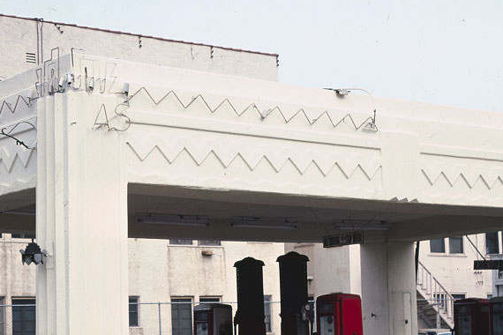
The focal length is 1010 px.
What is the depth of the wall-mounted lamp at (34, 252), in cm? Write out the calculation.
Edges: (20, 252), (47, 253)
Real size ≈ 30.6 cm
Size in pixels = √((47 − 20)² + (253 − 252)²) = 27 px
Depth = focal length × real size / size in pixels = 1010 × 30.6 / 27 = 1144.7 cm
